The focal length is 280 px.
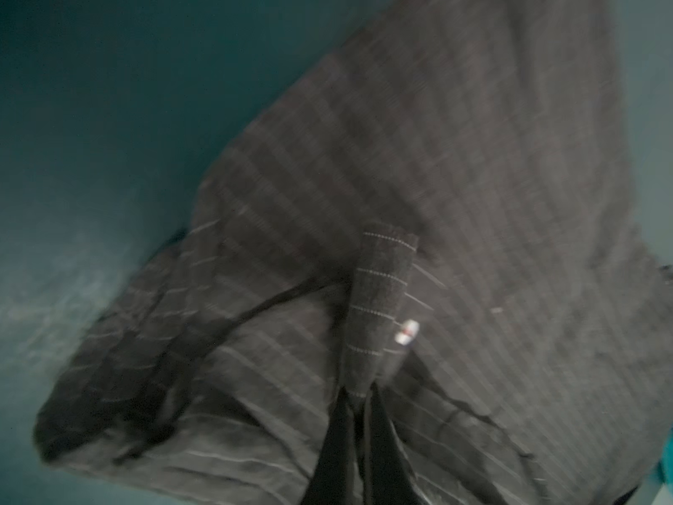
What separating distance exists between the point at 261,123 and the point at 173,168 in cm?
3.4

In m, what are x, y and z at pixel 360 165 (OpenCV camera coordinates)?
(0.011, -0.036, 0.123)

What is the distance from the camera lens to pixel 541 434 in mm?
237

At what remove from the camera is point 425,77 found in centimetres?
12.3

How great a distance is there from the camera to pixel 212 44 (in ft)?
0.32

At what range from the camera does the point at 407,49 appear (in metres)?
0.12

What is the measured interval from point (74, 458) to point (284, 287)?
82mm

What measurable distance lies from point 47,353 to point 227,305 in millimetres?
57

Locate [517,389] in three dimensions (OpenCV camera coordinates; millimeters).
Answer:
(139, 98, 208)

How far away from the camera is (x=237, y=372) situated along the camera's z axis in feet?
0.38

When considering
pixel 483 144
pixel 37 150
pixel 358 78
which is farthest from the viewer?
pixel 483 144

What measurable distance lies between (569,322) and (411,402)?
16.0cm

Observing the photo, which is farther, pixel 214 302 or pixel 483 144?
pixel 483 144

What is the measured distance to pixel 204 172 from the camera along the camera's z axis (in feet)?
0.35

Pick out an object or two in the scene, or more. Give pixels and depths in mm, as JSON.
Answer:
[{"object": "shirt", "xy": [458, 175], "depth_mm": 140}, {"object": "small red-and-white tag", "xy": [408, 330], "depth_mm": 147}]

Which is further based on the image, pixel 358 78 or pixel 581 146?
pixel 581 146

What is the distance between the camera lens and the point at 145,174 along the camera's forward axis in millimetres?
100

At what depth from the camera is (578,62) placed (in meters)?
0.16
